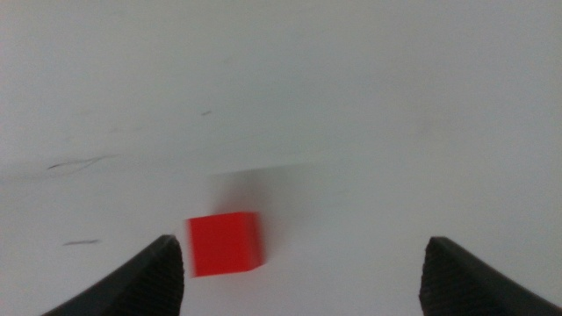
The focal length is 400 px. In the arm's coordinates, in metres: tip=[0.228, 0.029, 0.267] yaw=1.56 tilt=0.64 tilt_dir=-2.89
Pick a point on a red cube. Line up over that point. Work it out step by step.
Red cube: pixel (226, 253)
Going straight down, the gripper lands at: (341, 267)
Error right in the image ≈ -0.089 m
Error up in the image ≈ 0.010 m
Image right, in the arm's axes = (cos(yaw), sin(yaw)) = (cos(1.56), sin(1.56)) = (0.011, 1.000)
Image up, in the arm's axes = (-sin(yaw), cos(yaw)) = (-1.000, 0.011)
Move = error right × image right + error up × image up = -0.089 × (0.011, 1.000) + 0.010 × (-1.000, 0.011) = (-0.011, -0.089) m
Goal = tip + move = (0.228, 0.029) + (-0.011, -0.089) = (0.217, -0.060) m
Distance to move = √((-0.011)² + (-0.089)²) = 0.090 m
Lined up before moving (within 0.02 m)? 0.090 ≥ 0.02, so no
